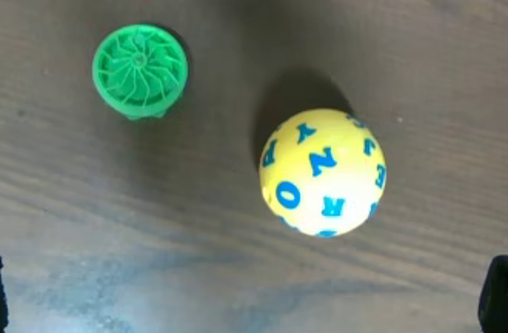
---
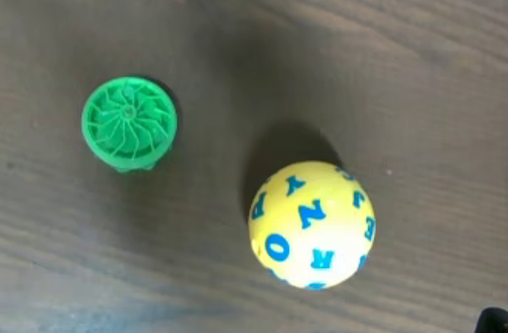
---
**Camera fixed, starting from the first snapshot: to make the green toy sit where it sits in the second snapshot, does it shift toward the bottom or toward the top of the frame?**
Toward the bottom

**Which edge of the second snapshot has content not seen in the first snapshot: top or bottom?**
Top

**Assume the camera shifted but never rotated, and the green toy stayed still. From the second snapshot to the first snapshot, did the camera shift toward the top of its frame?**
No

